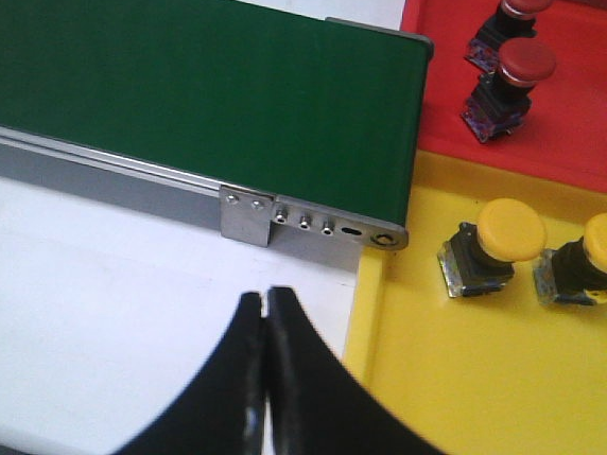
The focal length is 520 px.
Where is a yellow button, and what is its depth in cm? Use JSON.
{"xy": [512, 231], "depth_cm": 28.7}
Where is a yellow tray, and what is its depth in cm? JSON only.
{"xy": [499, 372], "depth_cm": 32.1}
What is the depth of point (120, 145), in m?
0.311
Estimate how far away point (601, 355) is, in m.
0.329
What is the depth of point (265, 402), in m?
0.090
